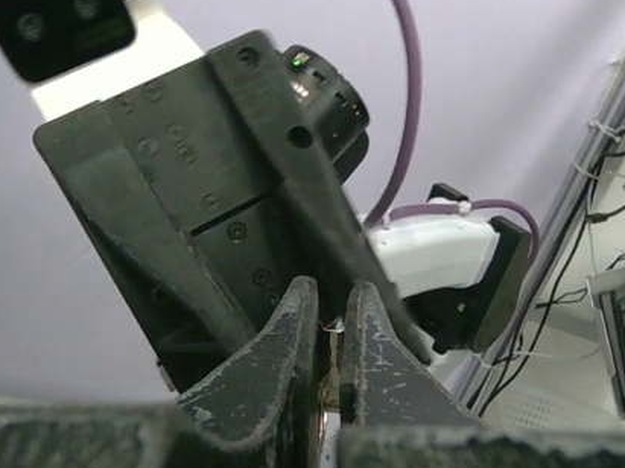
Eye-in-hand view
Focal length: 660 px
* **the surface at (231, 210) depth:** 195 mm.
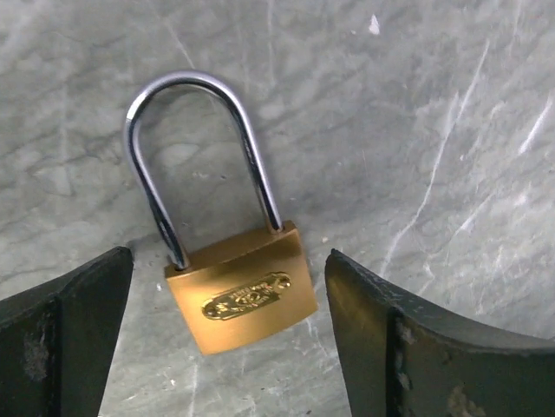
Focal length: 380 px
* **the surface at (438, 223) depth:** 190 mm.
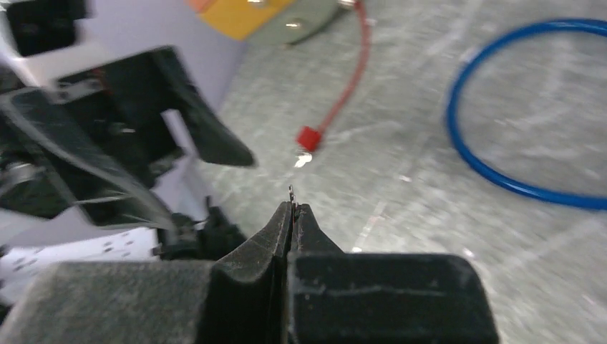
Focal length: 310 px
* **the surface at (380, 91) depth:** 448 mm.
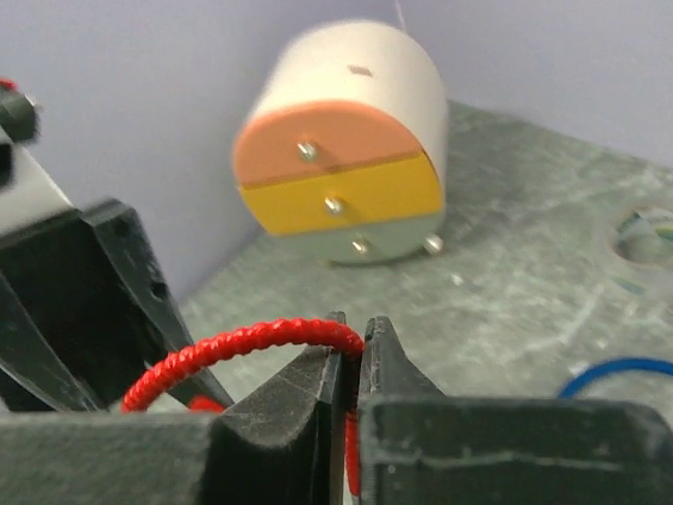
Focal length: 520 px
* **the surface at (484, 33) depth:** 708 mm.
